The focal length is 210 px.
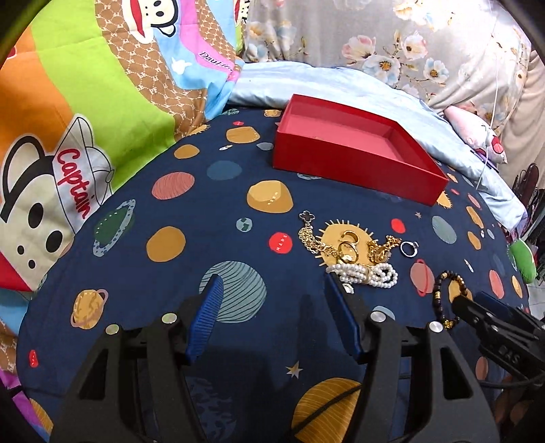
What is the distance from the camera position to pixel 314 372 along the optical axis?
0.105 m

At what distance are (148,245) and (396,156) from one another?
0.412m

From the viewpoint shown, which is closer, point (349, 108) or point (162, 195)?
point (162, 195)

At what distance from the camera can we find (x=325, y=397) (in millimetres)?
93

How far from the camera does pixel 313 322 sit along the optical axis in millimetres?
130

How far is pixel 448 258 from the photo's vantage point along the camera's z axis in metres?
0.179

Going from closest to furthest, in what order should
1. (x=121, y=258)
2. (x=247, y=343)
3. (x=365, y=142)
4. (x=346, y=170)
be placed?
(x=247, y=343) < (x=121, y=258) < (x=346, y=170) < (x=365, y=142)

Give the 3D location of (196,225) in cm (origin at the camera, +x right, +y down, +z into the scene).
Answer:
(-6.7, 0.4, 17.5)

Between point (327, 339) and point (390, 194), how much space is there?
7.96 inches

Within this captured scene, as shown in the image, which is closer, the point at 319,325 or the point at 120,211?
the point at 319,325

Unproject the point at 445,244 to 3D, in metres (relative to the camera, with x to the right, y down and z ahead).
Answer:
(0.213, 0.028, 0.194)

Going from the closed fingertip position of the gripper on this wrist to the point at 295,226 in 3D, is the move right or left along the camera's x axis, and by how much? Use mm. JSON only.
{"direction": "right", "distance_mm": 21}

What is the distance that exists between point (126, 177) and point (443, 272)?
0.385 m

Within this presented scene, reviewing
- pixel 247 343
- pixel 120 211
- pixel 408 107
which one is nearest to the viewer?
pixel 247 343

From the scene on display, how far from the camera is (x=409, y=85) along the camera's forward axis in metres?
0.824

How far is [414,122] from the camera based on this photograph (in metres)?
0.525

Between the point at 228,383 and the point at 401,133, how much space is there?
476mm

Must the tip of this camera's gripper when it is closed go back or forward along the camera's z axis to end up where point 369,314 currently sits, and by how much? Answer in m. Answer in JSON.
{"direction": "back", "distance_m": 0.057}

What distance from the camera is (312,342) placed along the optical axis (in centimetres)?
11.9

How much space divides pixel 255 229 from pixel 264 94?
1.167ft

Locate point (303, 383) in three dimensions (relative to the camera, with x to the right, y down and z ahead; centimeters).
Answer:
(1.9, 10.0, 10.0)

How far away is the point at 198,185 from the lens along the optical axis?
213 mm

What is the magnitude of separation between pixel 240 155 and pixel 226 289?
0.186 meters

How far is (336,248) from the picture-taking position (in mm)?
176

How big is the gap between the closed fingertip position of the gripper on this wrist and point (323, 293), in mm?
45

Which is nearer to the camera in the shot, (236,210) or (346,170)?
(236,210)

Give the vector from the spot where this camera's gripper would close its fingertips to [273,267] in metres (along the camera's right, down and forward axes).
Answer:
(0.001, 0.000, 0.026)
